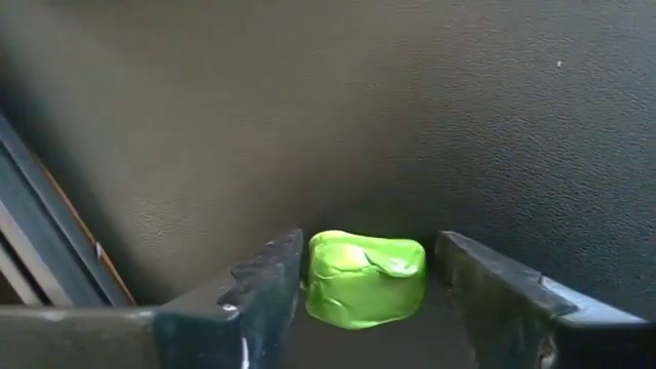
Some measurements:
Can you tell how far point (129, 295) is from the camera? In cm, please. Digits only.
13.3
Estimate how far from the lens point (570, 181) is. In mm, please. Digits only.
93
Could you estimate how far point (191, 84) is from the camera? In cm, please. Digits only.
10.7
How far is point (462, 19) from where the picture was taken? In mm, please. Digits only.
88
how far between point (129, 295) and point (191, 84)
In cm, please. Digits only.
8.9
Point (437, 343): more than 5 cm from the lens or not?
Yes.
